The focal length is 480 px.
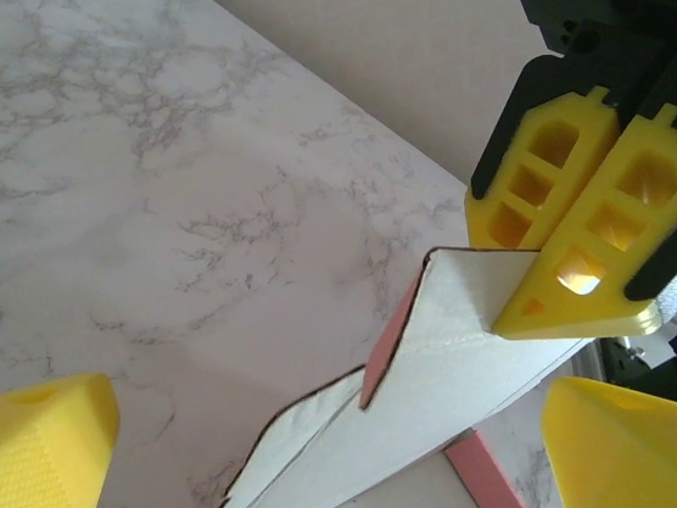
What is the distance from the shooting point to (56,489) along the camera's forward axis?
75 mm

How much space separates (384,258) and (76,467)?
37.4 centimetres

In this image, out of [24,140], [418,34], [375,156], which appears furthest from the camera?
[418,34]

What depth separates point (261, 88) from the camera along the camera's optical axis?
55.0 cm

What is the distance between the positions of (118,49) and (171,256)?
0.261 meters

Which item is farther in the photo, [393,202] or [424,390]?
[393,202]

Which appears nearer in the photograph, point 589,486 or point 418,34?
point 589,486

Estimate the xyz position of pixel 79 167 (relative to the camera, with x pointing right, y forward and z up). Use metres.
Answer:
(-0.178, 0.321, 0.060)

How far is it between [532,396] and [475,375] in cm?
31.2

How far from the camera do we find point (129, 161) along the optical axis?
13.83 inches

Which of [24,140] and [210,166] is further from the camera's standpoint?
[210,166]

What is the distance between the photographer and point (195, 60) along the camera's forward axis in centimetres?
51.2

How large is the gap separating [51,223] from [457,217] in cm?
44.5

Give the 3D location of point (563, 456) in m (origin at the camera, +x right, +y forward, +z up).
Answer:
(0.042, 0.089, -0.037)

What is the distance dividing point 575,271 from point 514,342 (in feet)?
0.121

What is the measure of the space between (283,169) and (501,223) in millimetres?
348

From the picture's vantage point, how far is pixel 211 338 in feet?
0.936

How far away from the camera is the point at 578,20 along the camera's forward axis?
0.123m

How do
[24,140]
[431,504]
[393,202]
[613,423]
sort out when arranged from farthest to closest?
[393,202]
[24,140]
[431,504]
[613,423]

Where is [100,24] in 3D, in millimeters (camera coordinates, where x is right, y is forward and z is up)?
(-236, 460, 226)

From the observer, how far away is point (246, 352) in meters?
0.292

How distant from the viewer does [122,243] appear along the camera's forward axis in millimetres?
298

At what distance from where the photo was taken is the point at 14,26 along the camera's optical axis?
0.388 meters
